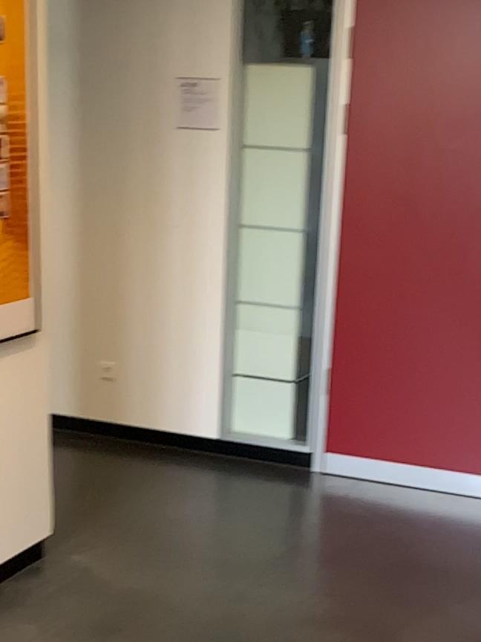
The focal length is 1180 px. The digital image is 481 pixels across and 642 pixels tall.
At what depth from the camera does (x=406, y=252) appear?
198 inches

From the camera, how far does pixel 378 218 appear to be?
5058mm

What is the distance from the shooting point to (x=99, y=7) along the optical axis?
5108mm

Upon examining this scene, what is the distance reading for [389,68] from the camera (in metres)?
5.02

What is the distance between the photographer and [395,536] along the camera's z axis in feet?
14.9

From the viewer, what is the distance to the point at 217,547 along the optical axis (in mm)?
4324

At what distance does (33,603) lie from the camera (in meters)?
3.78

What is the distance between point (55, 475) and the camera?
478cm

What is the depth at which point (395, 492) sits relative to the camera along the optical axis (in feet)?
16.1
